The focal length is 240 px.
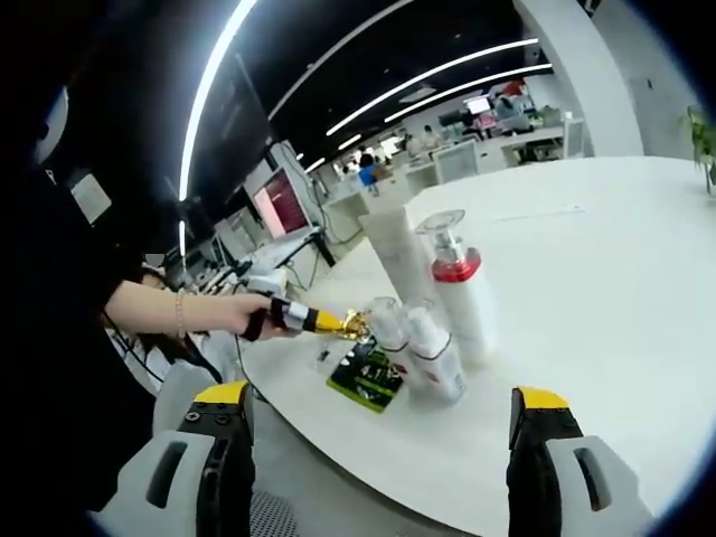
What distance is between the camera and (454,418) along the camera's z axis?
0.634 ft

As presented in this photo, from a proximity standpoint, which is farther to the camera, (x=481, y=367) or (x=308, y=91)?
(x=308, y=91)

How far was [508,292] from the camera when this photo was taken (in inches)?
11.80

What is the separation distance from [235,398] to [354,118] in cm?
543.7

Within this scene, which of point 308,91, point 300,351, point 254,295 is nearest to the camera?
point 254,295

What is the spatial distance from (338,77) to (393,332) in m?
4.23

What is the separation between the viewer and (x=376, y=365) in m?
0.30

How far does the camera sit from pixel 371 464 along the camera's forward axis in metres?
0.18

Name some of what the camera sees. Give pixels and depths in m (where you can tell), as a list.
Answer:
- tall white tube [398,252]: 0.209 m
- red collar [457,270]: 0.179 m
- large round white table [605,257]
- gold sachet [356,324]: 0.405 m
- green-black sachet [365,376]: 0.297 m

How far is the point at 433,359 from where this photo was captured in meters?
0.18

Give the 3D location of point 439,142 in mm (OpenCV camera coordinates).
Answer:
(1448, -2991, 4381)

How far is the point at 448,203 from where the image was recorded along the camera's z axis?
798 millimetres

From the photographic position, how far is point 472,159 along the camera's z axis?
168.7cm

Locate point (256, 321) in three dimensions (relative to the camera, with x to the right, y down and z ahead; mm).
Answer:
(-200, 72, 370)

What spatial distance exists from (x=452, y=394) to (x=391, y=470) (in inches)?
3.84

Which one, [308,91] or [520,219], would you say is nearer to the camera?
[520,219]

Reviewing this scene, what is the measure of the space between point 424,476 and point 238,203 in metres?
5.46

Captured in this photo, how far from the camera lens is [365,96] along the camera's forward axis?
12.072 feet
